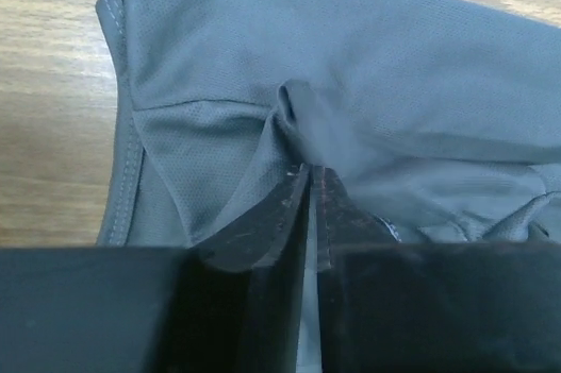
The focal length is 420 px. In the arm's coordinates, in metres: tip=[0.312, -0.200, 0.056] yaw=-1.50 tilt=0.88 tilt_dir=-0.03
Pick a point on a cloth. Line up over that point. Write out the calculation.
Cloth: at (468, 121)
Going straight down, the gripper lands at: (312, 175)
Error right in the picture ≈ 0.075 m
Error up in the picture ≈ 0.020 m
Picture right, in the arm's axes = (cos(yaw), sin(yaw)) = (cos(-1.50), sin(-1.50)) = (0.071, -0.997)
Picture up, in the arm's axes = (-sin(yaw), cos(yaw)) = (0.997, 0.071)
Move = error right × picture right + error up × picture up = 0.075 × (0.071, -0.997) + 0.020 × (0.997, 0.071) = (0.025, -0.073) m
Target = tip + move = (0.312, -0.200) + (0.025, -0.073) = (0.337, -0.273) m
Distance to move = √(0.025² + (-0.073)²) = 0.077 m
Lined up to begin with (within 0.02 m)? 0.077 ≥ 0.02, so no
